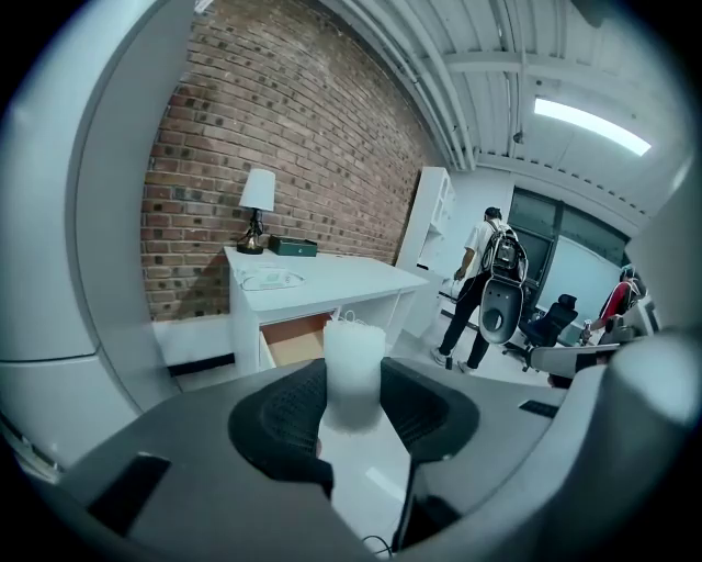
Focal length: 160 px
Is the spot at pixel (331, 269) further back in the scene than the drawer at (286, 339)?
Yep.
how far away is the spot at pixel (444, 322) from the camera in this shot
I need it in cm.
263.5 cm.
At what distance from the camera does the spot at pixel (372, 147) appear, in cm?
123.0 cm.
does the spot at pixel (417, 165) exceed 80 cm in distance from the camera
Yep.
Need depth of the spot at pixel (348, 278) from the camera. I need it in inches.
31.4 in.
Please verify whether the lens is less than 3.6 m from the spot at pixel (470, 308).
Yep.
